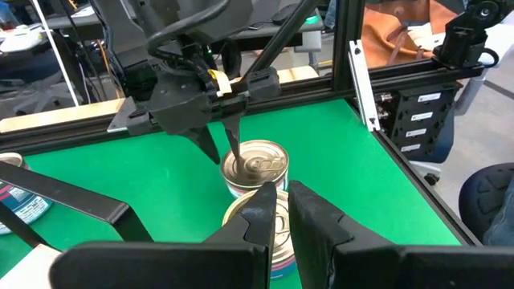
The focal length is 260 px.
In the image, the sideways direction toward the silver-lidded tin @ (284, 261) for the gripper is right.
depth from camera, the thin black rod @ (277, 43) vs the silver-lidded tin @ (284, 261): farther
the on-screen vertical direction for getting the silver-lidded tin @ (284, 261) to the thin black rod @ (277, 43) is up
